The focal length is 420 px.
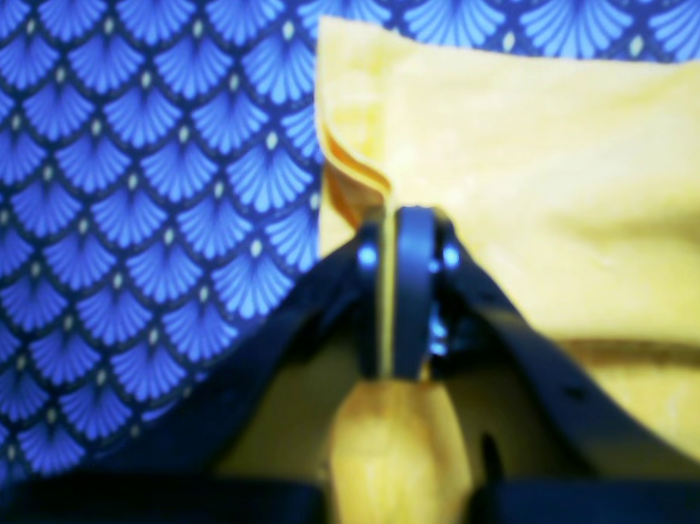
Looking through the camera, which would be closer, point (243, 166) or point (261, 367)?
point (261, 367)

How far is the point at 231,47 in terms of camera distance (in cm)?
16.1

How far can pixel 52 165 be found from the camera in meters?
0.185

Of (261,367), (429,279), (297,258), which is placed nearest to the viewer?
(261,367)

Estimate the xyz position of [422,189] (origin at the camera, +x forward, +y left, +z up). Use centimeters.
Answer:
(12.8, -2.3, 2.3)

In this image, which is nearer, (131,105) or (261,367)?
(261,367)

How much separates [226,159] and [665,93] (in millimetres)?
148

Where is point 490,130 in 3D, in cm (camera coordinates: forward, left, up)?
(12.5, -4.4, 4.1)

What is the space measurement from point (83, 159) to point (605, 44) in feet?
0.654

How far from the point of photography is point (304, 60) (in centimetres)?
15.3

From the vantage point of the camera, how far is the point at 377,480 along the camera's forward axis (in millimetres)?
137

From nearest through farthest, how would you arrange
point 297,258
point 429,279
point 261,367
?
point 261,367
point 429,279
point 297,258

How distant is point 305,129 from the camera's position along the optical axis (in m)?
0.154

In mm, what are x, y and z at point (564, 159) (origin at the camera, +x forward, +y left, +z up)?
(118, -64, 31)

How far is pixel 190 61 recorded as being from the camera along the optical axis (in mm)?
167

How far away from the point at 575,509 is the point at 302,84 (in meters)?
0.151

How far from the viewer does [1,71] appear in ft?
0.632

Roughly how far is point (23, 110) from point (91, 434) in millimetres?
138

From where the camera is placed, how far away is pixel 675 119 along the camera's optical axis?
11.0 centimetres

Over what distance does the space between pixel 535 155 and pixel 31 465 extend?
0.233 m

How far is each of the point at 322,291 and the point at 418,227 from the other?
27 millimetres

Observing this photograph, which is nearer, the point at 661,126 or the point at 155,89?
the point at 661,126

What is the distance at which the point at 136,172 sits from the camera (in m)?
0.175
